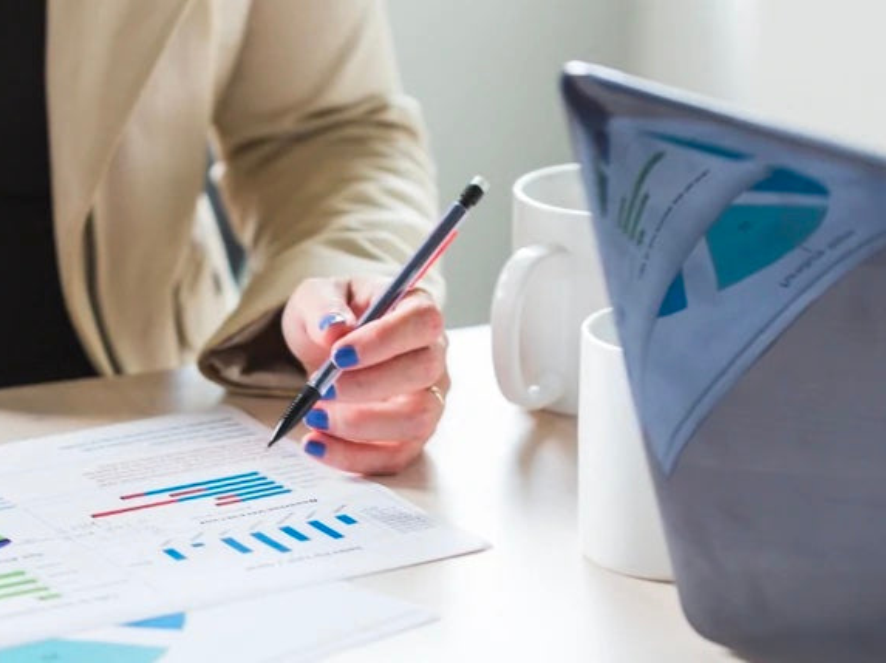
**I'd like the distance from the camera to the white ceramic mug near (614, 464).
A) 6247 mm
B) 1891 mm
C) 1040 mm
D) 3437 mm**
C)

